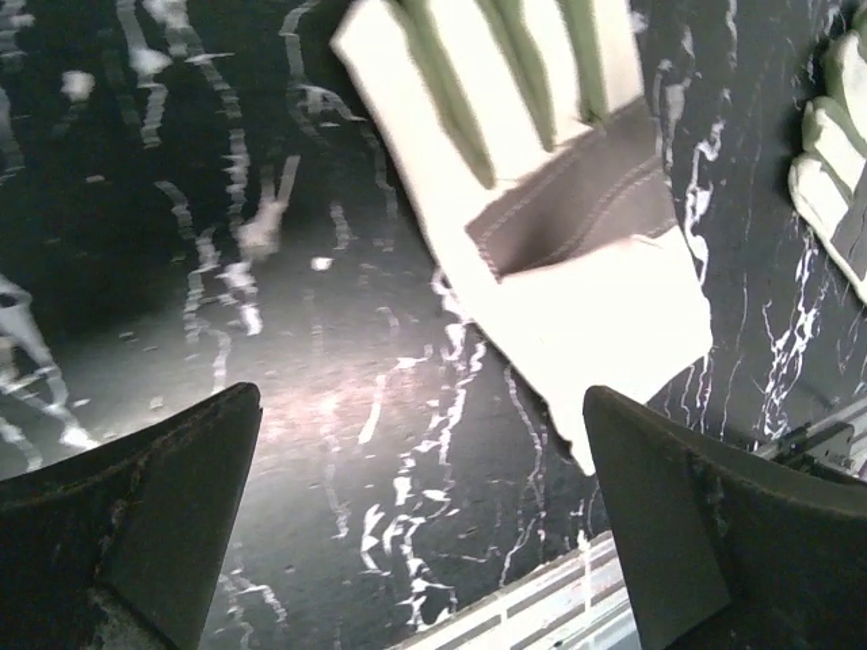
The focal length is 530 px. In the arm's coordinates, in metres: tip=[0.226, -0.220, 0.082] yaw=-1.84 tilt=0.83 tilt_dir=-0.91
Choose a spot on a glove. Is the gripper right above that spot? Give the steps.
Glove: pixel (507, 107)
Where the gripper would land: (323, 342)
Error right in the image ≈ 0.076 m
Error up in the image ≈ 0.090 m
Image right, in the arm's axes = (cos(yaw), sin(yaw)) = (cos(-1.84), sin(-1.84)) = (-0.266, -0.964)
Image up, in the arm's axes = (-sin(yaw), cos(yaw)) = (0.964, -0.266)
Move = error right · image right + error up · image up = 0.076 · (-0.266, -0.964) + 0.090 · (0.964, -0.266) = (0.067, -0.097) m
Target = tip + move = (0.226, -0.220) + (0.067, -0.097) = (0.293, -0.317) m
Distance to move = √(0.067² + (-0.097)²) = 0.118 m
Lined up (within 0.02 m)? 0.118 ≥ 0.02, so no
